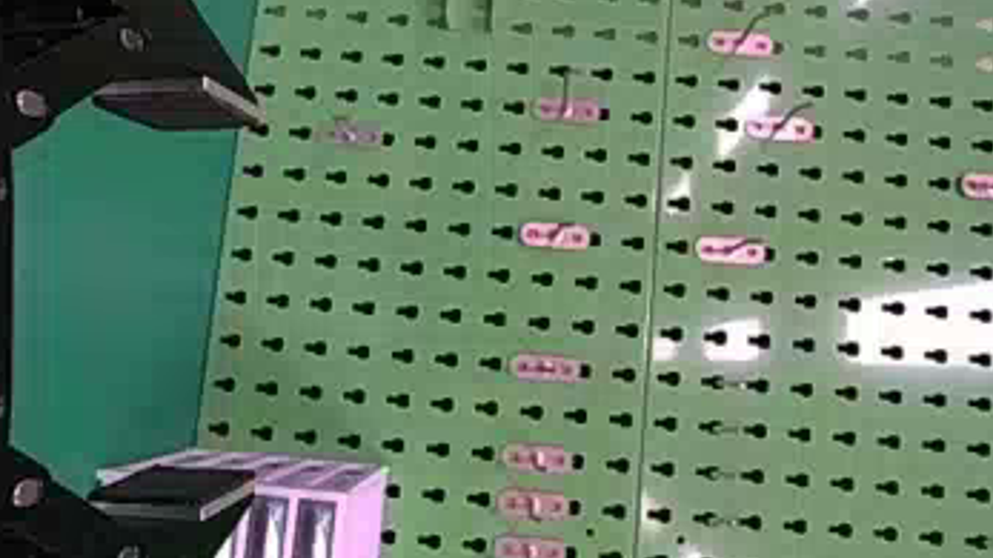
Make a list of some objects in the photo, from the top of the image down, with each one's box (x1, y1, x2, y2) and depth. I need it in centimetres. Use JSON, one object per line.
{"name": "pink pegboard hook", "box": [707, 31, 776, 57], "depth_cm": 73.1}
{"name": "pink pegboard hook", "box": [535, 97, 604, 126], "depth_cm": 72.4}
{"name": "pink pegboard hook", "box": [747, 117, 816, 143], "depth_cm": 72.0}
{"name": "pink pegboard hook", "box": [326, 117, 383, 149], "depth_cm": 72.6}
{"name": "pink pegboard hook", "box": [521, 223, 592, 252], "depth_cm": 71.1}
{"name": "pink pegboard hook", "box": [695, 238, 770, 266], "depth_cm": 70.7}
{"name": "pink pegboard hook", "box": [512, 355, 587, 383], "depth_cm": 70.1}
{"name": "pink pegboard hook", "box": [504, 444, 575, 475], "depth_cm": 68.8}
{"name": "pink pegboard hook", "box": [498, 489, 572, 524], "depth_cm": 68.2}

